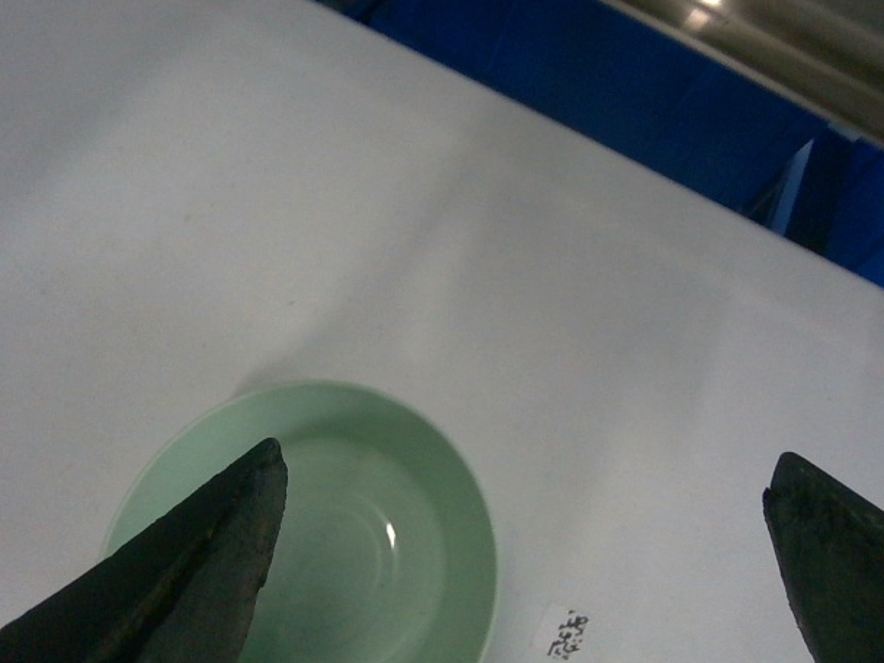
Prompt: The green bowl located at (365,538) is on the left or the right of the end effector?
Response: Left, as far as I can tell.

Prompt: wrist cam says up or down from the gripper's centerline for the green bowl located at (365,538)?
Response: Down, in the camera frame.

